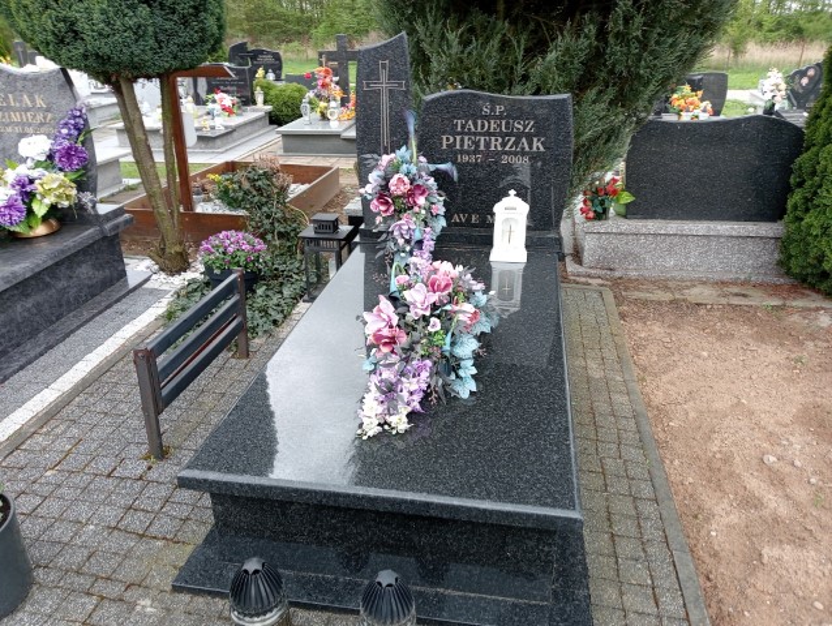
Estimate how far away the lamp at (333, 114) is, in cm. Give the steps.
Endpoints: (334, 100), (332, 128)
Actual span: about 34.4 cm
Apparent span = sqrt((334 - 332)^2 + (128 - 100)^2) = 28 px
Focal length: about 670 px
Distance from the camera = focal length * actual span / apparent span = 670 * 34.4 / 28 = 823.1 cm
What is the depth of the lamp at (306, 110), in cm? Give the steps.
Endpoints: (304, 97), (307, 124)
Actual span: about 33.5 cm
Apparent span = sqrt((307 - 304)^2 + (124 - 97)^2) = 27 px
Distance from the camera = focal length * actual span / apparent span = 670 * 33.5 / 27 = 831.3 cm
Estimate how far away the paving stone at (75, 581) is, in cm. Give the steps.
Endpoints: (54, 575), (96, 582)
Actual span: about 11.9 cm
Apparent span = sqrt((96 - 54)^2 + (582 - 575)^2) = 43 px
Distance from the camera = focal length * actual span / apparent span = 670 * 11.9 / 43 = 185.4 cm
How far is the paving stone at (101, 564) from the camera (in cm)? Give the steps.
Endpoints: (79, 556), (122, 558)
Actual span: about 12.4 cm
Apparent span = sqrt((122 - 79)^2 + (558 - 556)^2) = 43 px
Distance from the camera = focal length * actual span / apparent span = 670 * 12.4 / 43 = 193.2 cm
